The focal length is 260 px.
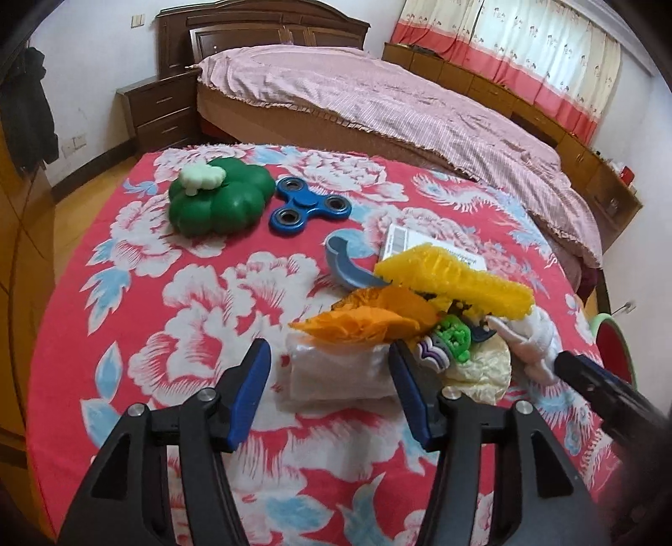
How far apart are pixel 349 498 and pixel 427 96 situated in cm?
150.1

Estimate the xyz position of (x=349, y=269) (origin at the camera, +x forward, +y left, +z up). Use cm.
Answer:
(16.5, -1.1, 0.6)

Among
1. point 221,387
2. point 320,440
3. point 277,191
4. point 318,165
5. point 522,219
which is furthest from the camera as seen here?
point 522,219

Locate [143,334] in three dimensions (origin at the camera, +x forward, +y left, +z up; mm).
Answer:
(128, 119, -36)

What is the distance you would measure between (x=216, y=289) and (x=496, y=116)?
2004 mm

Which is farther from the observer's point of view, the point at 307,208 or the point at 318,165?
the point at 318,165

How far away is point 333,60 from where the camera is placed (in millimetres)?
1246

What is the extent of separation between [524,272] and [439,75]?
304.4 centimetres

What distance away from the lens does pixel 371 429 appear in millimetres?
122

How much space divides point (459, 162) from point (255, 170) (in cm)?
58.9

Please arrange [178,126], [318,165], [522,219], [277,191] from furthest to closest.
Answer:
[178,126]
[522,219]
[318,165]
[277,191]

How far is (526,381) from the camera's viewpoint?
14.8 cm

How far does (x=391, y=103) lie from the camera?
0.708 meters

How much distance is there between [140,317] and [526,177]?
0.827 m

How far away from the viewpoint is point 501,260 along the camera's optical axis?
226mm

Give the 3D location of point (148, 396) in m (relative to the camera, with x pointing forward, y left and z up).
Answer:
(0.108, 0.105, -0.067)

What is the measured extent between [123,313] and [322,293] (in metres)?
0.141

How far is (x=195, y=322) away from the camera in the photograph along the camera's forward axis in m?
0.141

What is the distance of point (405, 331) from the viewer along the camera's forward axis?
0.370ft

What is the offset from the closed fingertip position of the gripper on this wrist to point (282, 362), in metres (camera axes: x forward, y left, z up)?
(0.007, 0.028, -0.012)

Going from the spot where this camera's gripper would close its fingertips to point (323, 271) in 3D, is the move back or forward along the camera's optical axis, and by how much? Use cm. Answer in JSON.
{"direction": "forward", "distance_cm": 5.0}

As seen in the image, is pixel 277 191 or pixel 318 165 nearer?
pixel 277 191

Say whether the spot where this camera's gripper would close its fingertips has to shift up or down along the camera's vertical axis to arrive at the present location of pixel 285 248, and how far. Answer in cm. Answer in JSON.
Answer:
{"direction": "up", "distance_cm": 5.7}

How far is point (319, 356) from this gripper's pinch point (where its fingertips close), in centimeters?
2.1

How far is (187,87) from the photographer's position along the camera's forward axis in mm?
939

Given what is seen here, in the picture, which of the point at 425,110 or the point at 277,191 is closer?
the point at 277,191

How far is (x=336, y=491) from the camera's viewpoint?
0.323 feet
